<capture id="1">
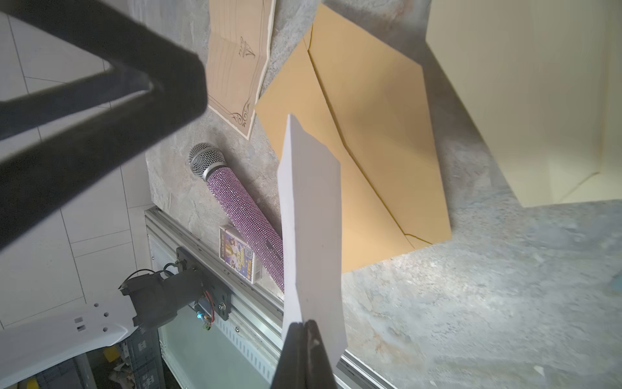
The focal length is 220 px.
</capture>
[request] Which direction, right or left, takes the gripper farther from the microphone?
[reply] right
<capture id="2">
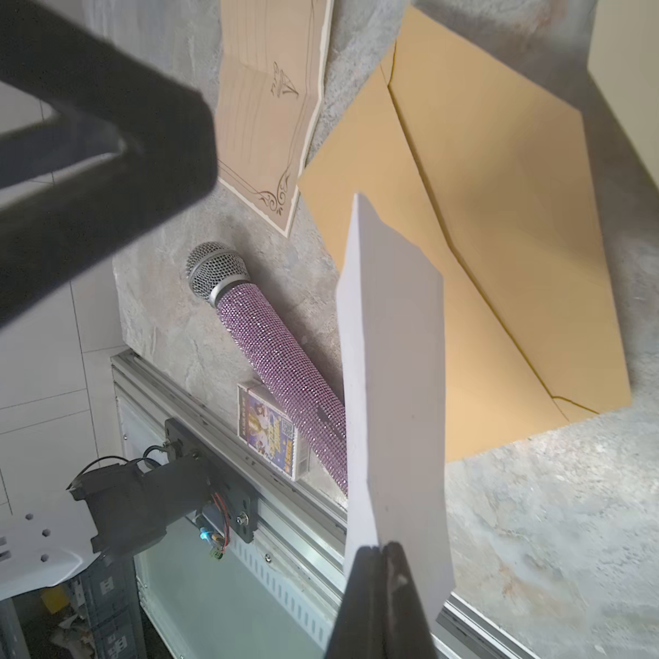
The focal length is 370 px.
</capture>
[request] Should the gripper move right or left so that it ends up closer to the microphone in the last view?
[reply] left
